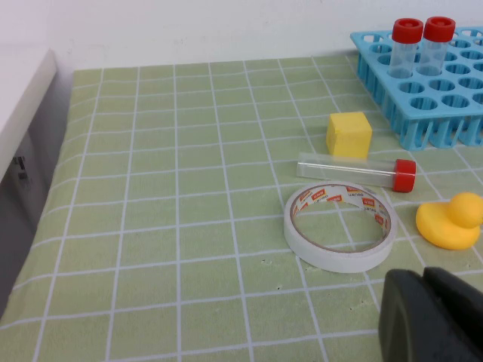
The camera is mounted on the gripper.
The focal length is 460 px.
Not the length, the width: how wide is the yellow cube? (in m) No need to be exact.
Just about 0.05 m.
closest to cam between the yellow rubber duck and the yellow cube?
The yellow rubber duck sits closer.
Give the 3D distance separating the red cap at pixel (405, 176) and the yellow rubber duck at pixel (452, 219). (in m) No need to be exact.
Just about 0.07 m.
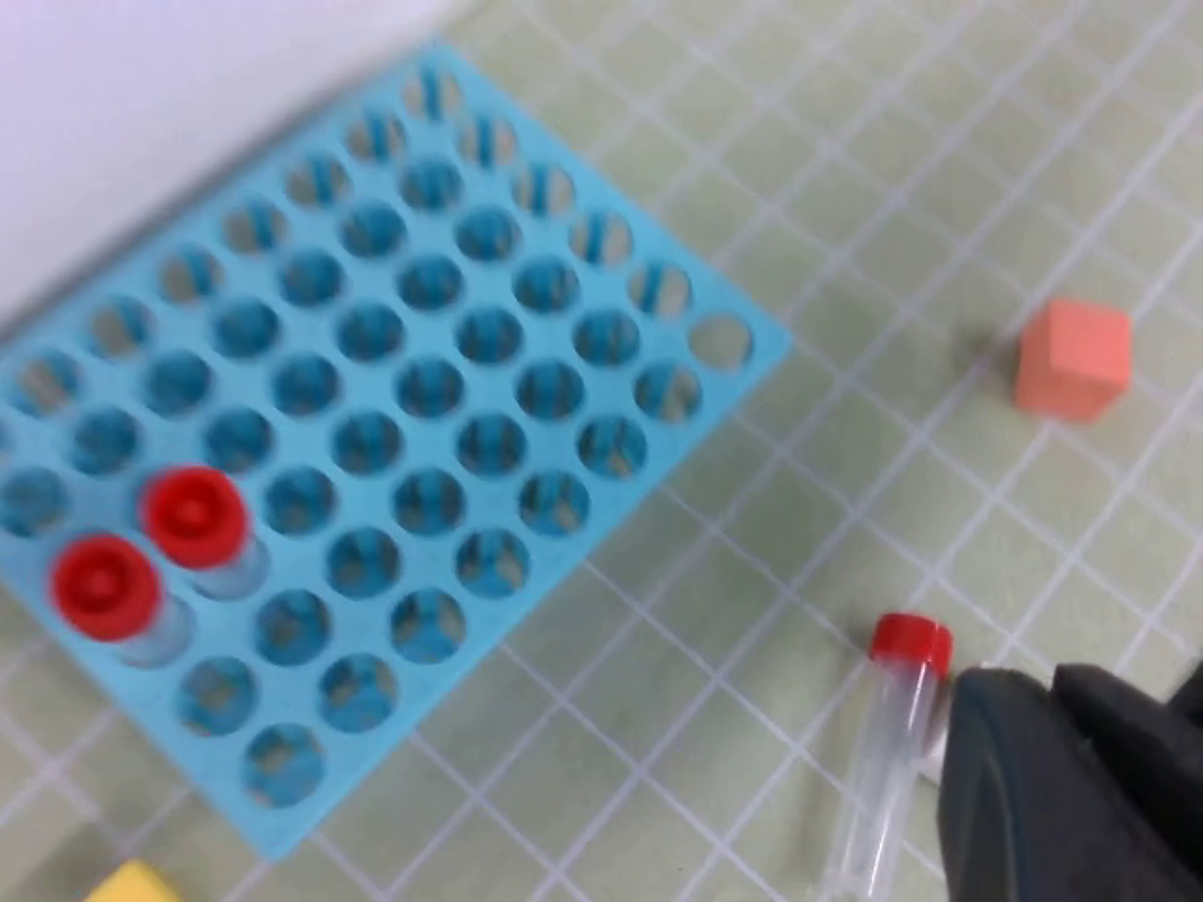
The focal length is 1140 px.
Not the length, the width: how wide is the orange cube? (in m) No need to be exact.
Just about 0.05 m.
